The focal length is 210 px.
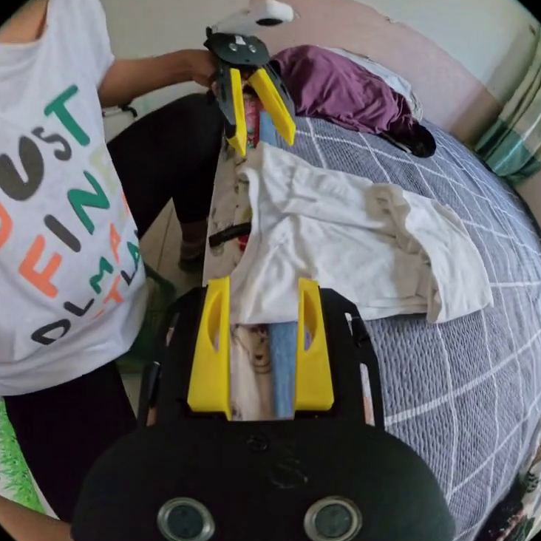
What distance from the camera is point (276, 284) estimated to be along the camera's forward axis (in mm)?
214

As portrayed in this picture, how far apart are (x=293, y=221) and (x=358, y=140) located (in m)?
0.386

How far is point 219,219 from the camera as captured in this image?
0.301m

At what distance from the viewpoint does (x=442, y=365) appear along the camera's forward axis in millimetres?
223

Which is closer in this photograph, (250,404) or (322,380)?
(322,380)

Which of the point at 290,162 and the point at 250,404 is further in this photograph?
the point at 290,162

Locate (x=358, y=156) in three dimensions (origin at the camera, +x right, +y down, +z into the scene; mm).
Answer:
(193, -256, 400)

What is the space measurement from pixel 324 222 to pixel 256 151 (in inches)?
6.26

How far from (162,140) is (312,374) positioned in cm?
43.2

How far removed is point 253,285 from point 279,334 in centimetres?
5.9

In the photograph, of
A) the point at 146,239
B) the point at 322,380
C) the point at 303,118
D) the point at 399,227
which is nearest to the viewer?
the point at 322,380

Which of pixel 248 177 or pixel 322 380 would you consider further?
pixel 248 177

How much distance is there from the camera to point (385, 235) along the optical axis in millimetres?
287

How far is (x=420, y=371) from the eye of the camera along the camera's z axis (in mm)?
215

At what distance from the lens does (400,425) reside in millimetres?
180

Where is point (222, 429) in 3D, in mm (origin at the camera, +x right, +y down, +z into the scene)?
(-13, 42, 44)

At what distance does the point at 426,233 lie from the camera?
0.293 m

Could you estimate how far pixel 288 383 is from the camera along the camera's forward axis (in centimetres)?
19.4

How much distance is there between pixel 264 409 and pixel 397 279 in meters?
0.233

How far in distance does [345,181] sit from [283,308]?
0.833ft

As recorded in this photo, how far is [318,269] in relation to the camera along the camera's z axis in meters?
0.229

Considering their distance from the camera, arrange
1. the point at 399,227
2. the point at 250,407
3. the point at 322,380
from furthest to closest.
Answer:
the point at 399,227
the point at 250,407
the point at 322,380

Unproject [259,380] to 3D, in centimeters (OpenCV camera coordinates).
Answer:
(-1.1, 11.5, 19.8)
